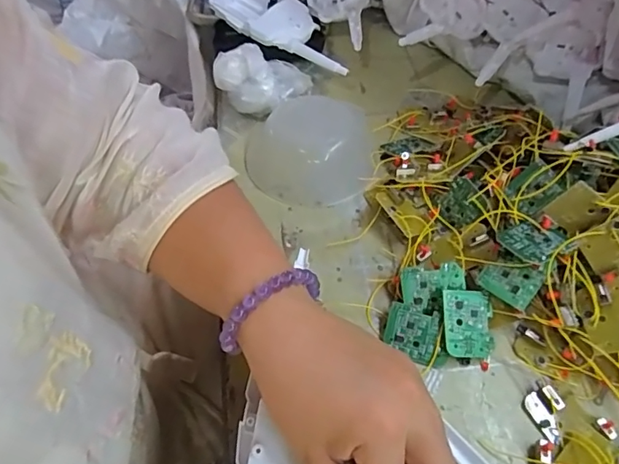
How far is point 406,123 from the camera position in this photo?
17.62 inches

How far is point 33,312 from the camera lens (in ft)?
0.802

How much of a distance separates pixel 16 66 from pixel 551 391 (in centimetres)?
35.0

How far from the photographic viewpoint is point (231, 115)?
45.1 cm

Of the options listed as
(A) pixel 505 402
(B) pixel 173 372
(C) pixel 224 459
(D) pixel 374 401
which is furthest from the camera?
(C) pixel 224 459

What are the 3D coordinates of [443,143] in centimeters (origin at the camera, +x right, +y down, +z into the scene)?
(11.5, -7.6, 42.3)

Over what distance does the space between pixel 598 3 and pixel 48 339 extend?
1.550 feet

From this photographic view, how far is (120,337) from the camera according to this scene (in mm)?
311

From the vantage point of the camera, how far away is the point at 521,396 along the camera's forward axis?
1.006 ft

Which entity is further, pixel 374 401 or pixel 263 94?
pixel 263 94

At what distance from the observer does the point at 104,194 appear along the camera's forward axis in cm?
31.4

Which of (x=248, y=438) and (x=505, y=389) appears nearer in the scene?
(x=248, y=438)

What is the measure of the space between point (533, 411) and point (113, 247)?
274 mm

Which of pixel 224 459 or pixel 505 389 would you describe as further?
pixel 224 459

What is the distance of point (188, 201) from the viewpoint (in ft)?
0.965

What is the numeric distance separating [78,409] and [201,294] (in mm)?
89

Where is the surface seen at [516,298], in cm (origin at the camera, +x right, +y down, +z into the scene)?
(13.2, 4.2, 31.5)

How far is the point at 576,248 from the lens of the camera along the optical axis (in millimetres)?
321

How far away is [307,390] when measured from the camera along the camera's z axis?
22.4 cm

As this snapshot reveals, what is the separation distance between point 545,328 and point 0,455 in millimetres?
314

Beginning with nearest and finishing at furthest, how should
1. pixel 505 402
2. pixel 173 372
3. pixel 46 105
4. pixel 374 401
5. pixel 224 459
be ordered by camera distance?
pixel 374 401 < pixel 46 105 < pixel 505 402 < pixel 173 372 < pixel 224 459

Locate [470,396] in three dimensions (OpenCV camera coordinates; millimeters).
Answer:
(100, 102, 306)

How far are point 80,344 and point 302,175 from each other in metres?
0.201
